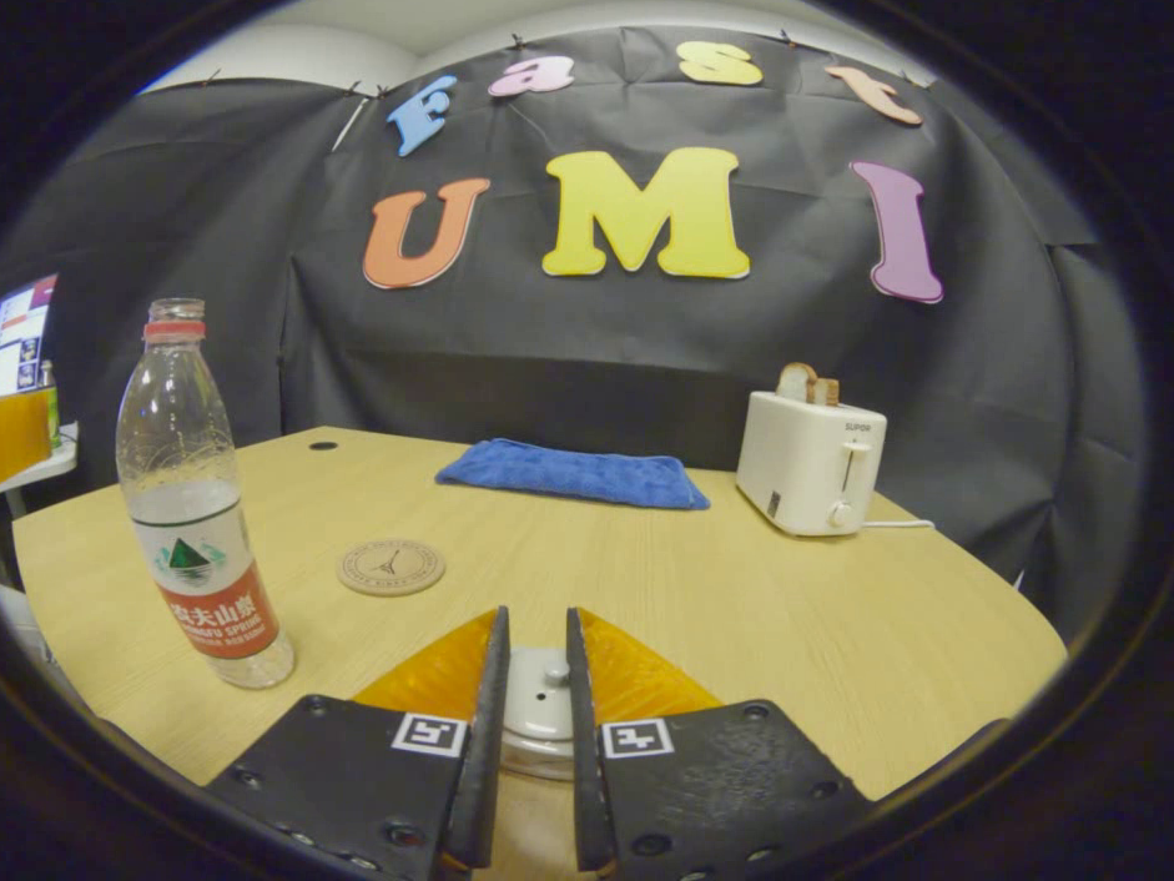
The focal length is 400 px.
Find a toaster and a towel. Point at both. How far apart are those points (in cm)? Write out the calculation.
Toaster: at (810, 463), depth ≈ 36.0 cm
Towel: at (577, 473), depth ≈ 53.8 cm
Difference across the image ≈ 24.3 cm
Depth difference = 53.8 − 36.0 = 17.8 cm
Distance = √(difference across the image² + depth difference²) = √(24.3² + 17.8²) = 30.1 cm
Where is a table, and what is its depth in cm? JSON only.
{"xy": [745, 607], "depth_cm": 25.8}
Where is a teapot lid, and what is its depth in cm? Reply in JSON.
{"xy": [538, 694], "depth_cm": 8.9}
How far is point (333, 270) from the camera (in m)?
0.81
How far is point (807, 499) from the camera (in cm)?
36.4
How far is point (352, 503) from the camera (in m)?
0.42
